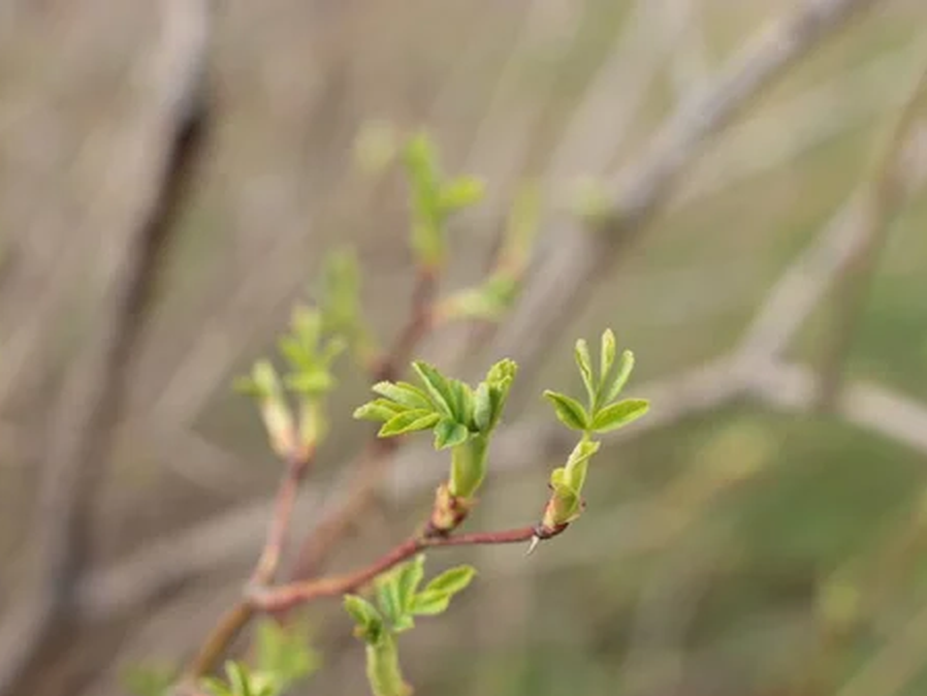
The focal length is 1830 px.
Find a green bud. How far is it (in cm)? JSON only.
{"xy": [568, 486], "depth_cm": 25.7}
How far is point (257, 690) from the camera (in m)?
0.30
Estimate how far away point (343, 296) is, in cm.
38.1
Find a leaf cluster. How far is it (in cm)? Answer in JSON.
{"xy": [440, 405], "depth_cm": 25.6}
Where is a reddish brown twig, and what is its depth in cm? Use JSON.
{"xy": [382, 566], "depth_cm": 28.3}
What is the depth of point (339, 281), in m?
0.38
